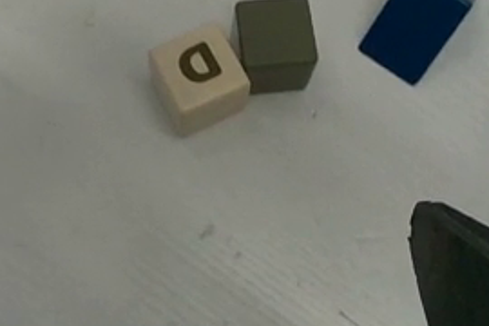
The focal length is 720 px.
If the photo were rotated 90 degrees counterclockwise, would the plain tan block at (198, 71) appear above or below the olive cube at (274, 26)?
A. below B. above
A
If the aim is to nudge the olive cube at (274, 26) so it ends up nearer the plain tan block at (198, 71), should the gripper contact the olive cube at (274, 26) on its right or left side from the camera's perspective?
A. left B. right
B
